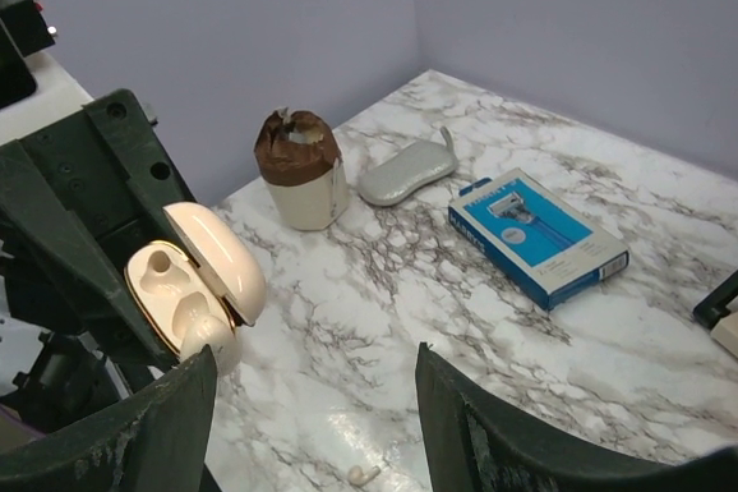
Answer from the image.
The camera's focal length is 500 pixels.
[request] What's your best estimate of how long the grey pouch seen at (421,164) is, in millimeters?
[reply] 163 millimeters.
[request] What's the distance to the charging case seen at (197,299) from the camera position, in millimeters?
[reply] 167 millimeters.
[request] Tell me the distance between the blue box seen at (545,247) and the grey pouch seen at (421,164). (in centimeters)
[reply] 24.2 centimeters.
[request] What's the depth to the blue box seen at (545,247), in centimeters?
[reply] 58.3 centimeters.
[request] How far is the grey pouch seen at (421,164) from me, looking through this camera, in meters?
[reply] 0.743 meters.
